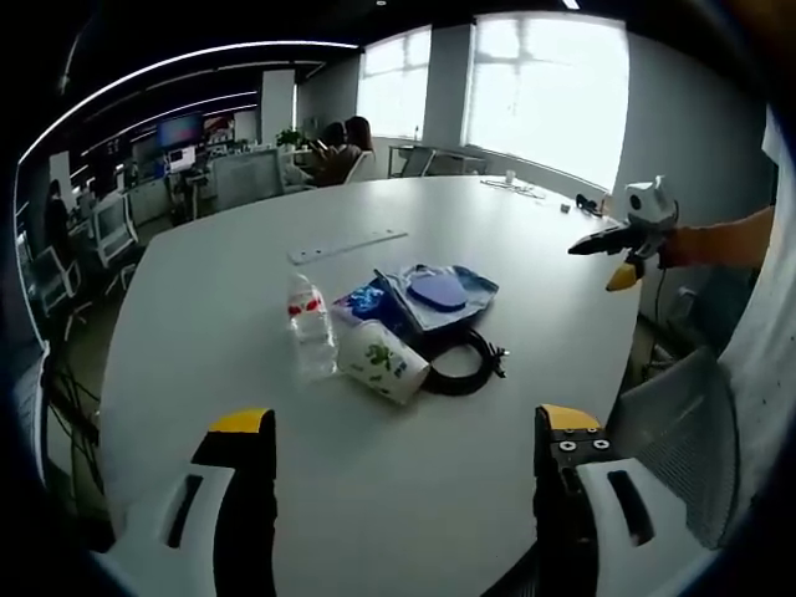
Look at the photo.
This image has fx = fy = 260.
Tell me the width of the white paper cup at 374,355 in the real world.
2.3 inches
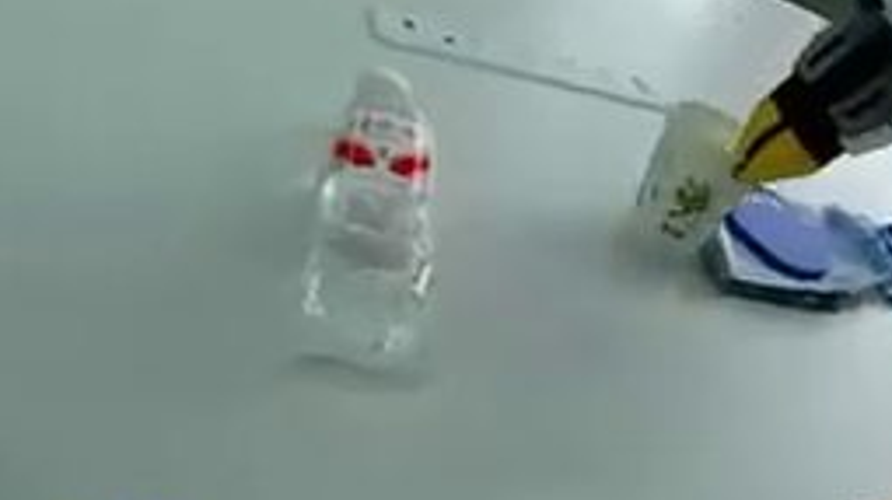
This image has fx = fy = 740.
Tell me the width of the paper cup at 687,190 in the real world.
2.3 inches
